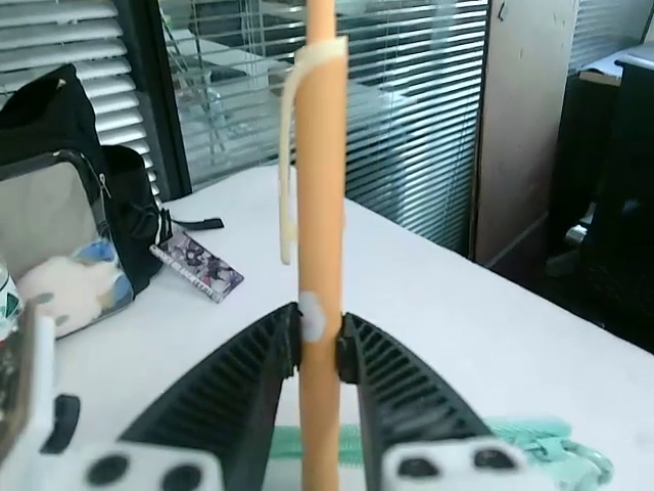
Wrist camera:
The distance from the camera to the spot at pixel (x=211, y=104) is 67.6 centimetres.
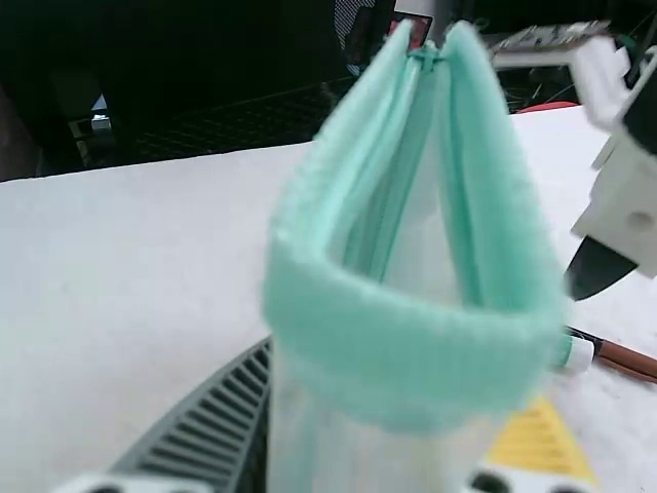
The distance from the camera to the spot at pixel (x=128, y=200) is 39.7 centimetres.
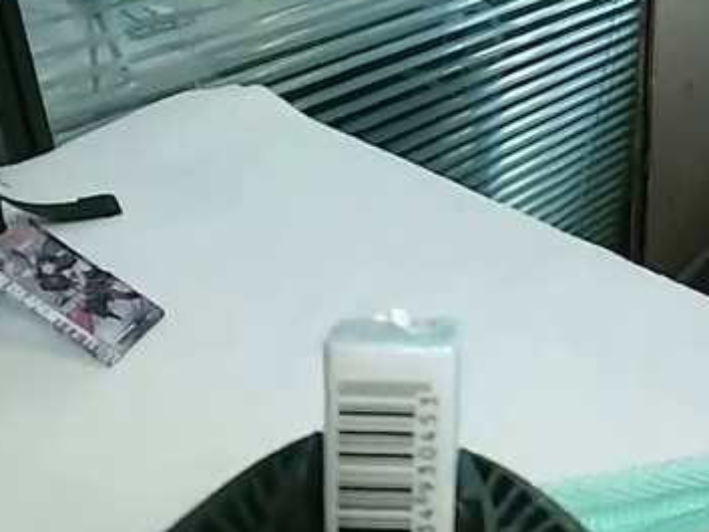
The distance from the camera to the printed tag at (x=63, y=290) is 48.6 centimetres.
